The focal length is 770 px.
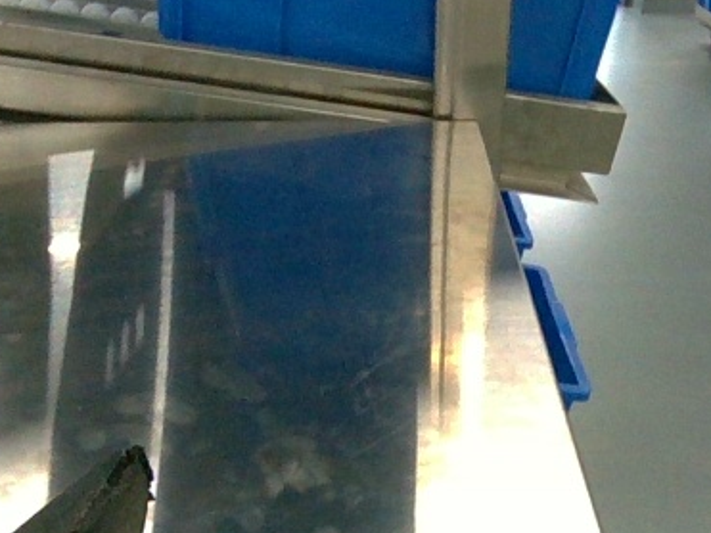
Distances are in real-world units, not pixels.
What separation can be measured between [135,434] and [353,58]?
1.794ft

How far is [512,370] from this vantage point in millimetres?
379

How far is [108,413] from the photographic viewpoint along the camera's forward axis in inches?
14.03

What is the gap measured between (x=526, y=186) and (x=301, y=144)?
27.2cm

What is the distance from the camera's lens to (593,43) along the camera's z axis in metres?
0.771

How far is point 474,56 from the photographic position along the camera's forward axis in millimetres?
697

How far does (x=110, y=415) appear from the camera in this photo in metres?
0.355

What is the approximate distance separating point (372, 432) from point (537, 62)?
21.78 inches

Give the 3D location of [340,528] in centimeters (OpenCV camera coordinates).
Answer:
(-0.6, 10.0, 29.1)

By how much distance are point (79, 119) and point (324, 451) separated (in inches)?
21.60

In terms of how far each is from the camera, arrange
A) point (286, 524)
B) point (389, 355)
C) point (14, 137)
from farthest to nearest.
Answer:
point (14, 137)
point (389, 355)
point (286, 524)

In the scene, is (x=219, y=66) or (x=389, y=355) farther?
(x=219, y=66)

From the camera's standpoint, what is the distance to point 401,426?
13.50 inches

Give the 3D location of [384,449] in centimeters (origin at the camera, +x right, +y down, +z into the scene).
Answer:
(1.3, 7.9, 33.0)

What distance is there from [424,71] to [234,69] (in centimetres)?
19.2

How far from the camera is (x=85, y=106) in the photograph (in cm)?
75.3

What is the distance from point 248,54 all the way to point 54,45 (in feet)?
0.615

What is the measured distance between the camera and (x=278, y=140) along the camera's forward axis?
0.689 m

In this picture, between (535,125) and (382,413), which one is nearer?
(382,413)

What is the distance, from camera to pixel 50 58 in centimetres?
77.1

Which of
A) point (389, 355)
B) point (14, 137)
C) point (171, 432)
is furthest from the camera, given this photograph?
point (14, 137)

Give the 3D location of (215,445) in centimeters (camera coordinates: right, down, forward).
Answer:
(-6.1, 7.9, 33.5)
